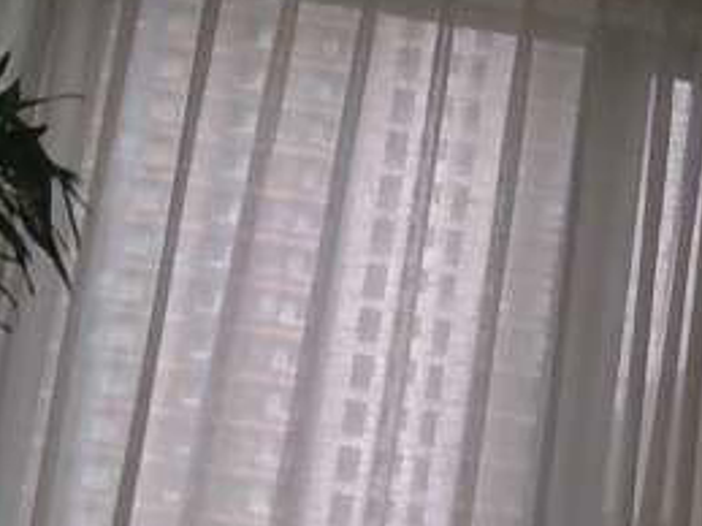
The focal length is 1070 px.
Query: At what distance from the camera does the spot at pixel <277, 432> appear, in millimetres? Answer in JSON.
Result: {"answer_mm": 2441}
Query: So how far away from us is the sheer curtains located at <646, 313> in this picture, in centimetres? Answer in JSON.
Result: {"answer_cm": 251.8}
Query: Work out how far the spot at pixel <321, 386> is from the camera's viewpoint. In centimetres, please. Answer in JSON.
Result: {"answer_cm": 246.2}
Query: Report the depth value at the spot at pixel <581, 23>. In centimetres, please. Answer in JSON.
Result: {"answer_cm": 264.0}
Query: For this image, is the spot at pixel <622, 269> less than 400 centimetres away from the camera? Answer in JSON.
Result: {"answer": true}
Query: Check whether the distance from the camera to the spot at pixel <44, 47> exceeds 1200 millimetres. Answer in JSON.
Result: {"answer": true}
